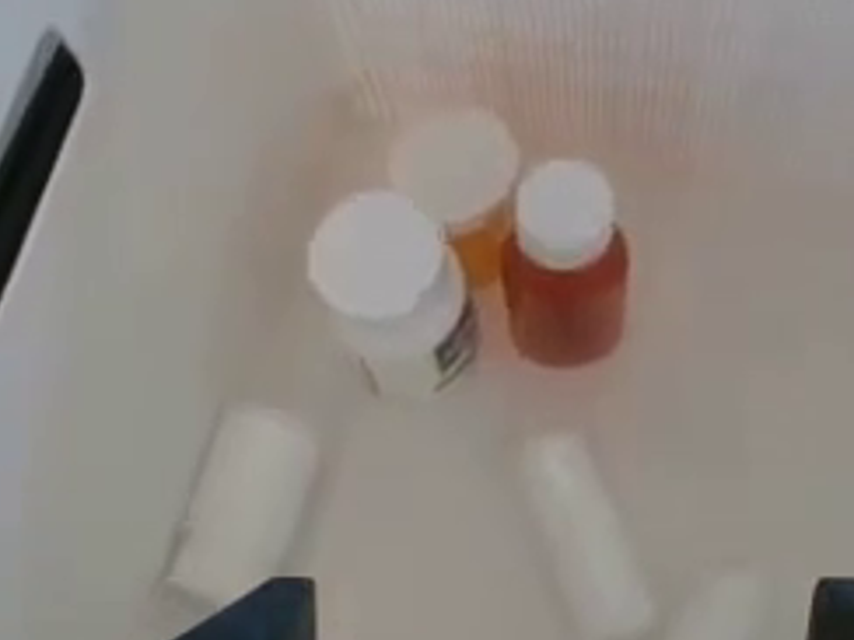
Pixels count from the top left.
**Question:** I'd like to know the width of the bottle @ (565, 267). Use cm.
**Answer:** 4.0 cm

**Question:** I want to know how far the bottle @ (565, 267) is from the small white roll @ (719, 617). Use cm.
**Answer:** 14.0 cm

